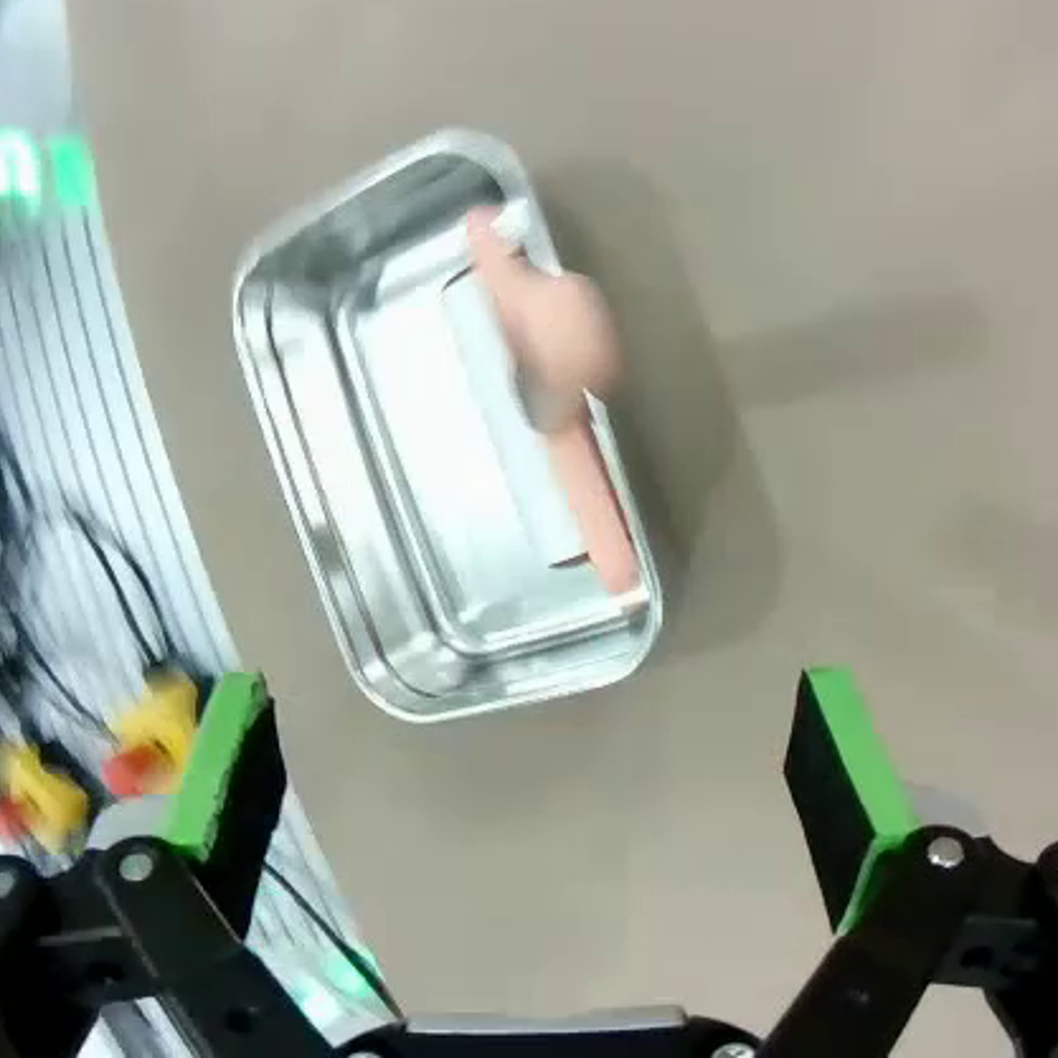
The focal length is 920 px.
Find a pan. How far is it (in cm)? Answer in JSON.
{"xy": [435, 424], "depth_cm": 37.1}
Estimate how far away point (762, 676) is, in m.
0.330
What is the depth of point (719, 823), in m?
0.343
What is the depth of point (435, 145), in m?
0.291
